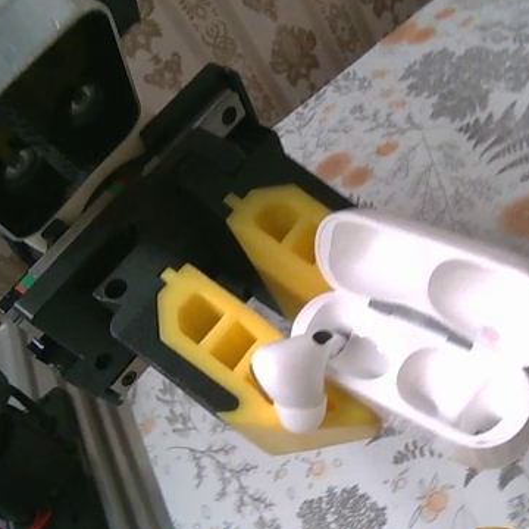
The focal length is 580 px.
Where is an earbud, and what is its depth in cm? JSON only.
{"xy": [288, 368], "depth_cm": 12.5}
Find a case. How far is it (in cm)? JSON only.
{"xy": [448, 316], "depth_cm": 12.3}
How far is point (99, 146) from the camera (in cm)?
12.4
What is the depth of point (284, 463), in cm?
36.9
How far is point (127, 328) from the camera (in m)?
0.141
